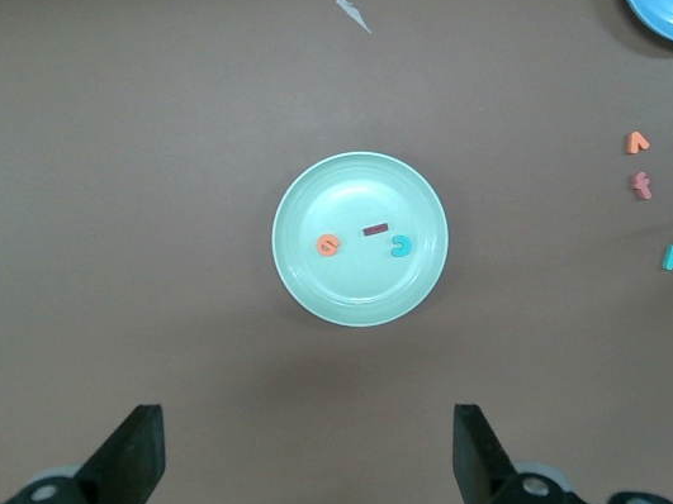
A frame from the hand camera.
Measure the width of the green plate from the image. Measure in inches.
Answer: Looks like 7.8 inches.
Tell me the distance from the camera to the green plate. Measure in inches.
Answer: About 22.6 inches.
